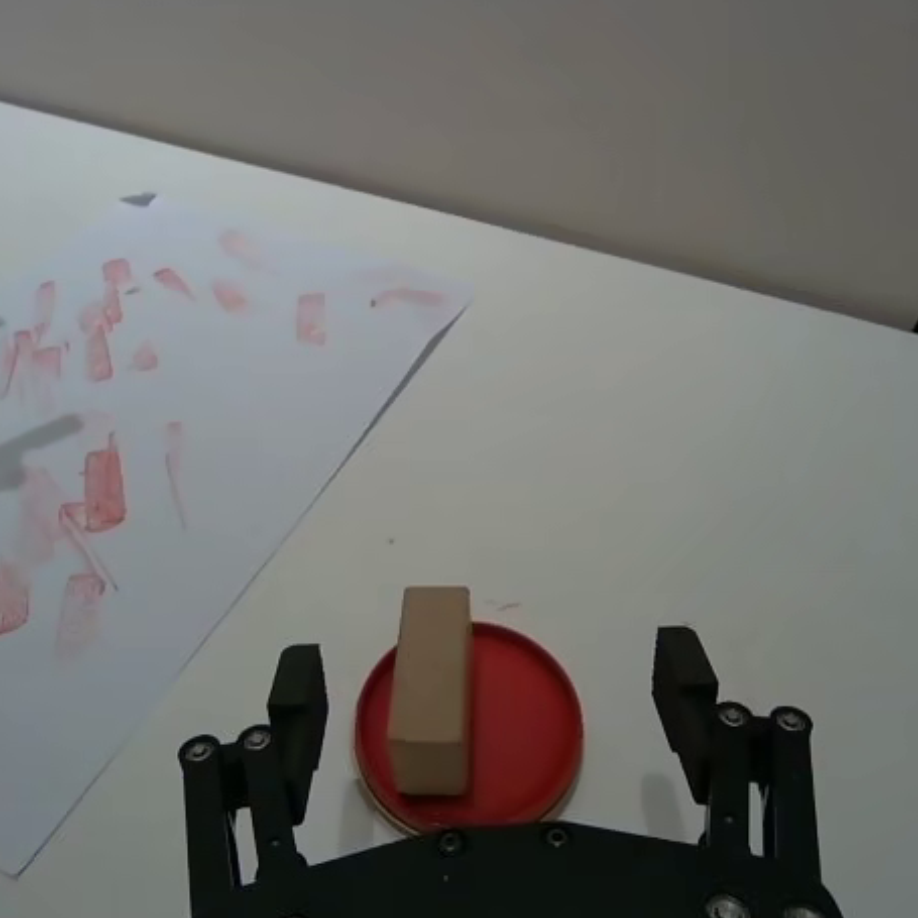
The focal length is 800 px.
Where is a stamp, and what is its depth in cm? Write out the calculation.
Position in the image: (432, 684)
Opposite edges: (427, 796), (433, 586)
Apparent span = √((433 − 427)² + (796 − 586)²) = 210 px
Physical span ≈ 5.7 cm
Distance = focal length × physical span / apparent span = 800 × 5.7 / 210 = 21.7 cm
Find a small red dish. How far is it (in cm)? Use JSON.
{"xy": [519, 713], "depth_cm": 24.0}
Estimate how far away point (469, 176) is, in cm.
43.5
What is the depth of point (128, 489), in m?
0.302
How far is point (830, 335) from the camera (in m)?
0.374
